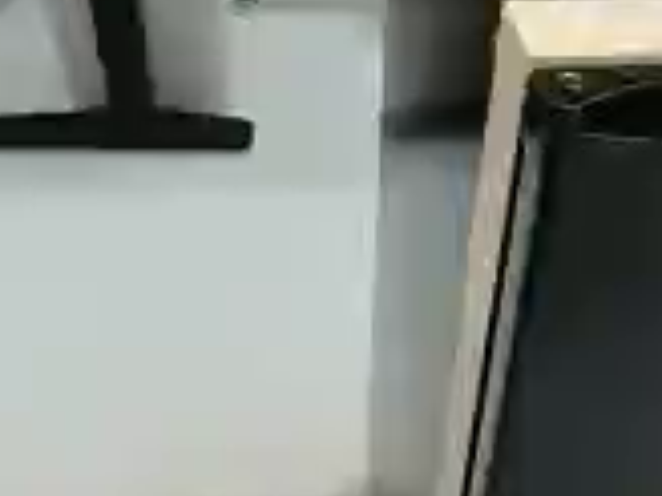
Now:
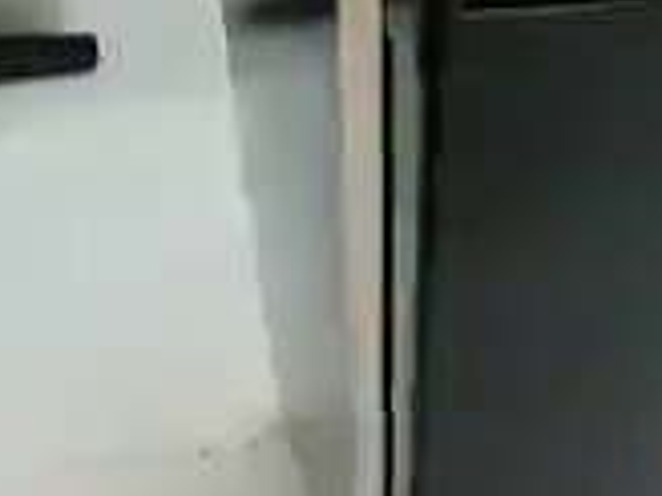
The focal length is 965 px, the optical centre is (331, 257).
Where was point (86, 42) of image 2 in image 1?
[244, 126]
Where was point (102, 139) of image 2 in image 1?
[248, 211]
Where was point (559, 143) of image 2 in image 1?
[645, 240]
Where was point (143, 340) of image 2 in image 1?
[252, 396]
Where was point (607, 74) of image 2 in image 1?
out of view
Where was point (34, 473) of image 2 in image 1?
[137, 495]
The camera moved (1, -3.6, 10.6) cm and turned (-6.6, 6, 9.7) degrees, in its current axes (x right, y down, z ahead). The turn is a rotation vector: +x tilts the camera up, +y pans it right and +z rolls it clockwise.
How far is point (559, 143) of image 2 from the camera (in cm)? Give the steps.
Same point in image 1: (645, 240)
Lens distortion: small
Corrected for the turn = (645, 240) rotated by (6.6, -6, -9.7) degrees = (523, 87)
Shift in y = 87 − 143 = -56 px
Pixels from centre = 87 − 257 = -170 px
Depth = (focal length × move down − pixels from centre × move ahead) / shift = (965 × (-3.6) − (-170) × 10.6) / (-56) = (-3474 − (-1802)) / (-56) = -1672 / (-56) = 29.9 cm
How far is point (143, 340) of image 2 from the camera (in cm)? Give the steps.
Same point in image 1: (252, 396)
Lens distortion: small
Corrected for the turn = (252, 396) rotated by (6.6, -6, -9.7) degrees = (166, 305)
Shift in y = 305 − 340 = -35 px
Pixels from centre = 305 − 257 = 48 px
Depth = (focal length × move down − pixels from centre × move ahead) / shift = (965 × (-3.6) − 48 × 10.6) / (-35) = (-3474 − 508.8) / (-35) = -3982.8 / (-35) = 113.8 cm
